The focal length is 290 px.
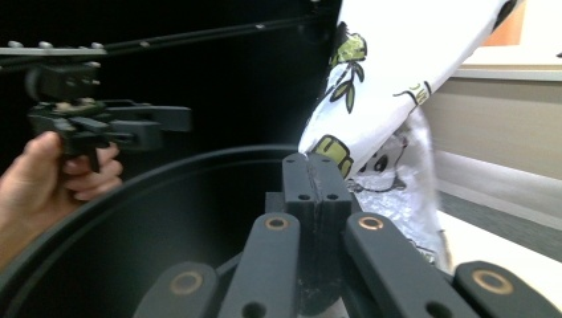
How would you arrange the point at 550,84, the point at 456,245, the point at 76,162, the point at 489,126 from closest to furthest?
the point at 76,162, the point at 456,245, the point at 550,84, the point at 489,126

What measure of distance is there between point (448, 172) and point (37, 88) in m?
2.13

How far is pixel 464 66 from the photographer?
143.6 cm

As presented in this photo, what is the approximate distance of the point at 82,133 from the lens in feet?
0.80

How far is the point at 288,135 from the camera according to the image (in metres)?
1.70

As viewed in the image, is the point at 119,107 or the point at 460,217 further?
the point at 460,217

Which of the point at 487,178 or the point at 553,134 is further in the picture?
the point at 487,178

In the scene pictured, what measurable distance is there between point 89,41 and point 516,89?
1.78m

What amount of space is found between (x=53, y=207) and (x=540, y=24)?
16.160 feet

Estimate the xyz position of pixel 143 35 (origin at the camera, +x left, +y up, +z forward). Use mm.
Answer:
(551, 497, 1155)

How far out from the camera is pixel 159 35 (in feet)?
3.90

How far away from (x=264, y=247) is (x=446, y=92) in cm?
176.9

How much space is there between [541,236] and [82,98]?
5.864ft

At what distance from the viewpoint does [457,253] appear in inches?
18.43

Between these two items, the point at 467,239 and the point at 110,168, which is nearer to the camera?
the point at 110,168

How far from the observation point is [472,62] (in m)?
1.44

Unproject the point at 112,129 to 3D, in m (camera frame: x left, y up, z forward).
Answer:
(0.143, 0.025, 0.244)

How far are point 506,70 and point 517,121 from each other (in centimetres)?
23.7

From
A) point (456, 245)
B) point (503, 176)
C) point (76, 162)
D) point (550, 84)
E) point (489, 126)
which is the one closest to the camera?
point (76, 162)

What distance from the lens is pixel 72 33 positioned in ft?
3.36

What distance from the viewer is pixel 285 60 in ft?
5.15

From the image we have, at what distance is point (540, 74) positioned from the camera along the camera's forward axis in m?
1.18

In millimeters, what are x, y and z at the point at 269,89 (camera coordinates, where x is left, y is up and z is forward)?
(58, 370, 1552)
